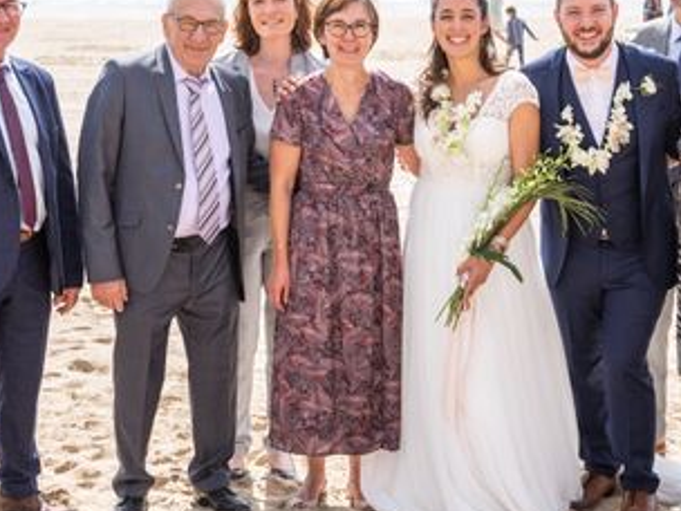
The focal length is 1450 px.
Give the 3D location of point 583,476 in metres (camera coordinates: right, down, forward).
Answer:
(1.00, 0.91, 5.94)

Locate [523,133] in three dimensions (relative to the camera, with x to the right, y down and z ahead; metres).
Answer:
(0.68, -0.46, 5.39)

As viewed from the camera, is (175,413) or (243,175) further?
(175,413)

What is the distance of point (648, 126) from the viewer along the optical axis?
534 centimetres

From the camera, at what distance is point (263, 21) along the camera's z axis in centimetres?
589

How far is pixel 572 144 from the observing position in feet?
17.3

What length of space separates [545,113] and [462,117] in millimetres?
339

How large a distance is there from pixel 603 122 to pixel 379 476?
5.44 ft

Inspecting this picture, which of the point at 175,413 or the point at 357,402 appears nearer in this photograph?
the point at 357,402

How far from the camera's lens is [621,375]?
5.40 m

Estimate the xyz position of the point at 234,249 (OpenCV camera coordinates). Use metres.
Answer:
(-0.41, -0.02, 5.68)

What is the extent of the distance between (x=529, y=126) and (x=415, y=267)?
70cm

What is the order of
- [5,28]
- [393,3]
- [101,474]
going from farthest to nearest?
[393,3], [101,474], [5,28]

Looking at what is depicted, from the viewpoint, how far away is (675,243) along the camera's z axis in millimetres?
5446

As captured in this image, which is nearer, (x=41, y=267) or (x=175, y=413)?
(x=41, y=267)

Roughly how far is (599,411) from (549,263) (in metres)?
0.66

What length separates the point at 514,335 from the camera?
556cm

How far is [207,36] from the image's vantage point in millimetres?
5435

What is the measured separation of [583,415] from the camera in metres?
5.75

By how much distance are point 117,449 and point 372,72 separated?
182cm

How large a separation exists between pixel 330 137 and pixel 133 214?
78 centimetres

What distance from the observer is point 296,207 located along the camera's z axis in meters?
5.55

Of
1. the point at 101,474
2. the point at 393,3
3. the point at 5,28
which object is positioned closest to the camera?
the point at 5,28
